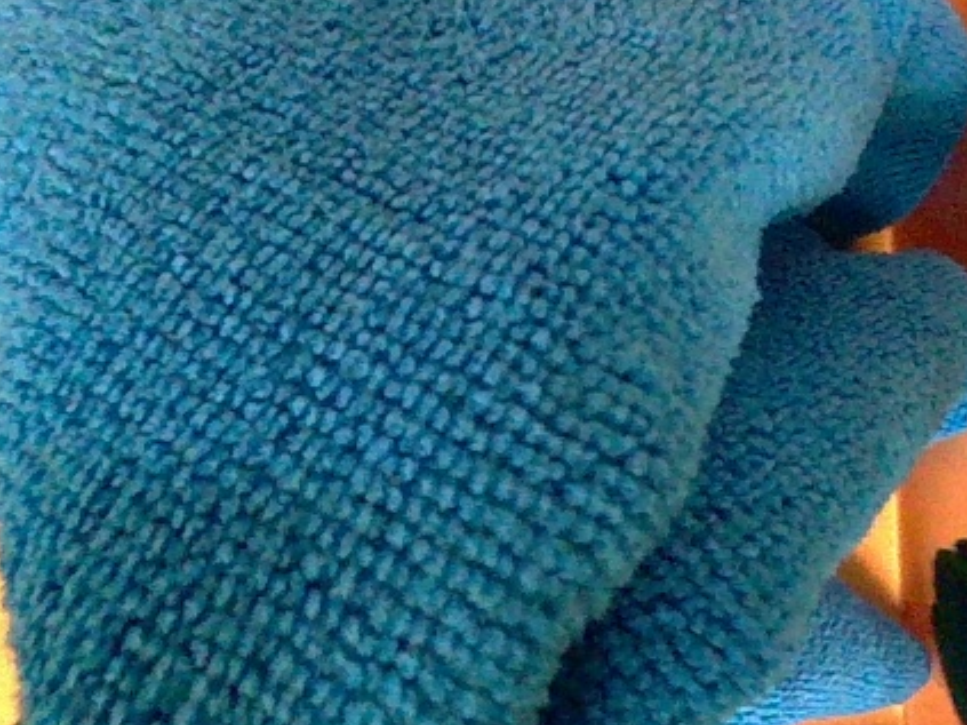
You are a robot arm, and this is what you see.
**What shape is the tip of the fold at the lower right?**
Rounded

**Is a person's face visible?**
No

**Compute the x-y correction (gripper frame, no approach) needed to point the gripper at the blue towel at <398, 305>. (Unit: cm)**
2cm left and 4cm up, then it's aligned.

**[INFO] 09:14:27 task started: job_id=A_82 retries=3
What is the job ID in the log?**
The job ID is A_82.

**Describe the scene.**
A bunched-up blue cloth with a nubby, looped texture fills most of the view, very close to the camera. Behind it on the right is an orange and yellow background, with a small dark object at the right edge.

